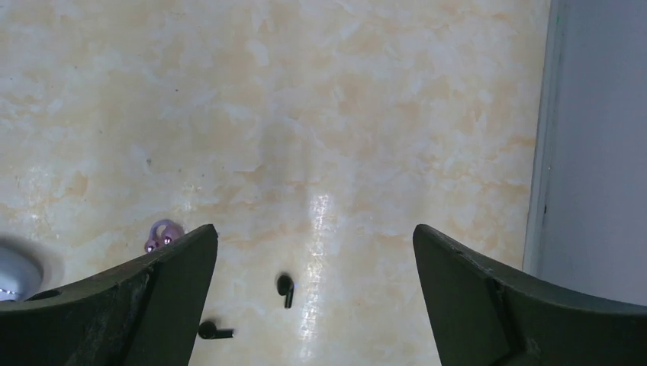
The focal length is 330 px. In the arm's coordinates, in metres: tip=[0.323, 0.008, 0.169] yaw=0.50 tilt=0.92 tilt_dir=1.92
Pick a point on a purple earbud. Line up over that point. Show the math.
Purple earbud: at (172, 226)
Spot straight below the gripper: (285, 214)
Offset right in the picture ≈ -0.097 m
Offset up in the picture ≈ -0.010 m
Picture right, in the arm's axes = (cos(yaw), sin(yaw)) = (cos(0.50), sin(0.50)) = (0.878, 0.479)
Picture up, in the arm's axes = (-sin(yaw), cos(yaw)) = (-0.479, 0.878)
Move = offset right × picture right + offset up × picture up = -0.097 × (0.878, 0.479) + (-0.010) × (-0.479, 0.878) = (-0.080, -0.055) m
New position = tip + move = (0.323, 0.008) + (-0.080, -0.055) = (0.243, -0.047) m
Distance to move = √((-0.080)² + (-0.055)²) = 0.097 m
Already lined up (within 0.02 m)? 0.097 ≥ 0.02, so no
